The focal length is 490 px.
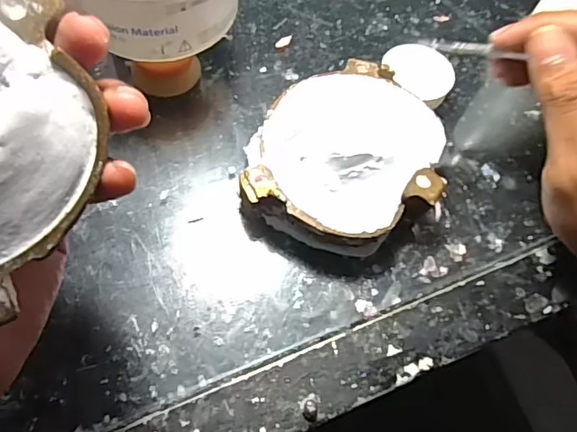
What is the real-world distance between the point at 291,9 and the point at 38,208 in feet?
0.896

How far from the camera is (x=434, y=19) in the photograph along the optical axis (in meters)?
0.362

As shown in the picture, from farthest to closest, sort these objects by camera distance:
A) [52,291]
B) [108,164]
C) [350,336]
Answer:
[350,336] > [52,291] > [108,164]

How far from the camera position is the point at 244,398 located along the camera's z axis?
0.238 meters

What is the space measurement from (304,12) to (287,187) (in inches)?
6.51

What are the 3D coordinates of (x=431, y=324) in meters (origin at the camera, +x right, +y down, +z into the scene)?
(0.071, 0.054, 0.263)

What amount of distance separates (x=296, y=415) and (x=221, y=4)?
205 mm

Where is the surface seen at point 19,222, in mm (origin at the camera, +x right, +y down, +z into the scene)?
(-75, 2, 132)

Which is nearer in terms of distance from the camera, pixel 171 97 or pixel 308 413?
pixel 308 413

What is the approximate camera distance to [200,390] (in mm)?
239

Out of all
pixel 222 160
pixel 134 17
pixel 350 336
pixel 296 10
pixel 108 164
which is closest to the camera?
pixel 108 164

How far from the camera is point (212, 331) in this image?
0.817ft

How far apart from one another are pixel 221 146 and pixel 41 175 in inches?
6.60

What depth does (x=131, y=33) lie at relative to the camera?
237mm

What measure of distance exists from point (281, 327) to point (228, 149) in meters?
0.108

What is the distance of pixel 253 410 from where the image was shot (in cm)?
23.7

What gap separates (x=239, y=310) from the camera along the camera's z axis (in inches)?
10.02

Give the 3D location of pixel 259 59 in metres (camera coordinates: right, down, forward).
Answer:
(-0.020, -0.106, 0.327)

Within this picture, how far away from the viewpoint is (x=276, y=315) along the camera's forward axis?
0.256 m

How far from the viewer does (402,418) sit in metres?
0.576

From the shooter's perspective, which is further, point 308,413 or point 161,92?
point 161,92

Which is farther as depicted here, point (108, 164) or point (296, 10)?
point (296, 10)

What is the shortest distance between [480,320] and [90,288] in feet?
0.657
